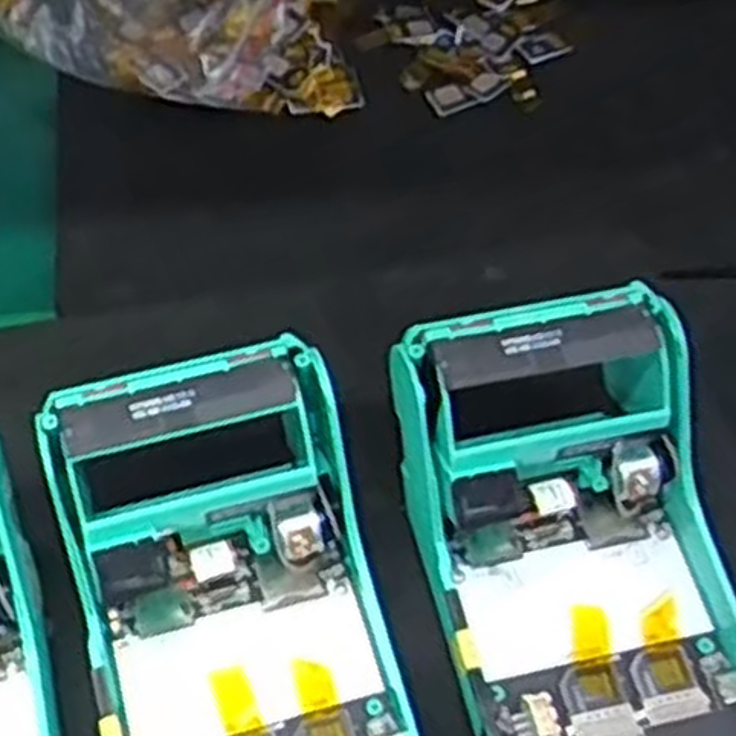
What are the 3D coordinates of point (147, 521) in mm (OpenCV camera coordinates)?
(-57, 39, 283)

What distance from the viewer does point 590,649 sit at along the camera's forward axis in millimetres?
306

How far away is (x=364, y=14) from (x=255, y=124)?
88mm

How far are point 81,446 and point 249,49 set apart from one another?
274 millimetres

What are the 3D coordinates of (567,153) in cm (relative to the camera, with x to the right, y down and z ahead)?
(8.9, -9.6, 50.1)

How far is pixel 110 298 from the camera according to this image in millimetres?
444

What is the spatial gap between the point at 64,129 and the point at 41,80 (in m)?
0.038

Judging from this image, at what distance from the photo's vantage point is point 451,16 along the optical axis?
54.4 centimetres

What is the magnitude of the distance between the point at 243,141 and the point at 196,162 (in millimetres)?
24

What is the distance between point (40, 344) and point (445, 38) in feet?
0.886

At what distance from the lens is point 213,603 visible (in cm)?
31.1

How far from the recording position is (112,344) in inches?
14.34

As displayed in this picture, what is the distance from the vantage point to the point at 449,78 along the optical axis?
51.3cm

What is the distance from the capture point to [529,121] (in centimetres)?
51.1

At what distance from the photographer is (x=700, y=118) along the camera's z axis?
504 millimetres

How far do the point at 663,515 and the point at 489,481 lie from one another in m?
0.065

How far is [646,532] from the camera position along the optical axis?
329 millimetres

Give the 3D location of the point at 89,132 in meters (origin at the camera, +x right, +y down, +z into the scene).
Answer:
(-0.124, -0.105, 0.484)
